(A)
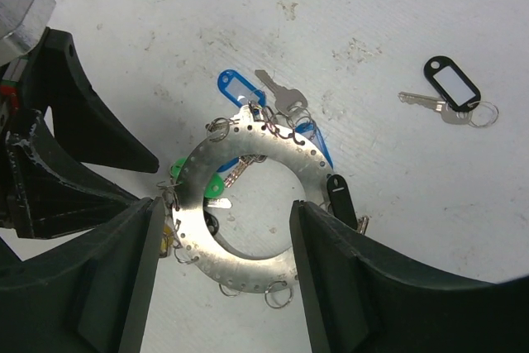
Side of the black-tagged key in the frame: right.
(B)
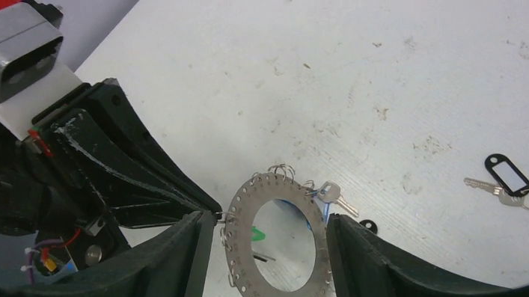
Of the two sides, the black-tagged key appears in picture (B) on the right.
